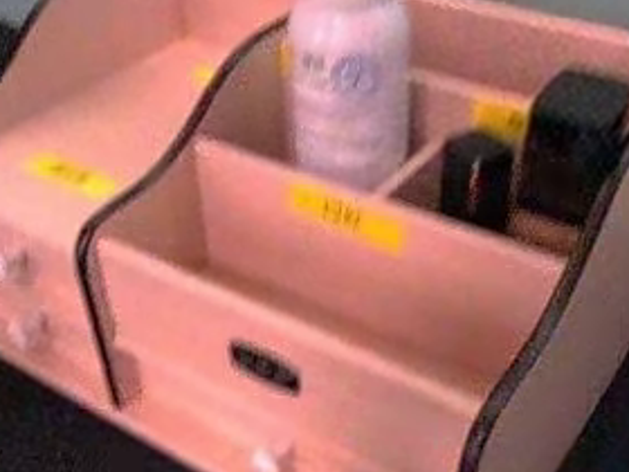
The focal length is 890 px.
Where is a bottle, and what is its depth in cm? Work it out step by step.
Pixel: (349, 39)
Opposite edges: (288, 42), (407, 42)
Apparent span = 407 − 288 = 119 px
Actual span ≈ 4.2 cm
Depth = focal length × actual span ÷ apparent span = 890 × 4.2 ÷ 119 = 31.4 cm
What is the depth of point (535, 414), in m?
0.282
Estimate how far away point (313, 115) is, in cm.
32.4
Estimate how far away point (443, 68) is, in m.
0.401
